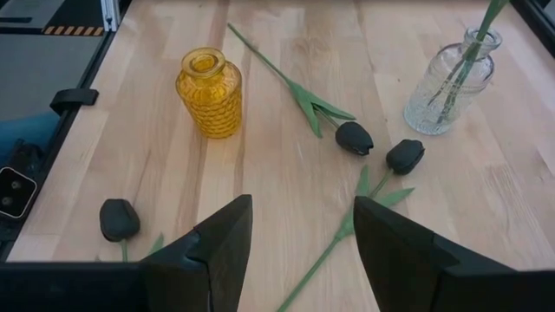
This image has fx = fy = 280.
Which way should the wrist shift in the image, right or left, to go from hovering above the tulip stem seen at (330, 120) to hovering above the green stem seen at (124, 242)? left
To look directly at the green stem seen at (124, 242), should a person facing the camera head-on turn right or left? right
Would a line sliding down from the top of the photo reach the tulip stem seen at (330, 120) before the green stem seen at (124, 242)? yes
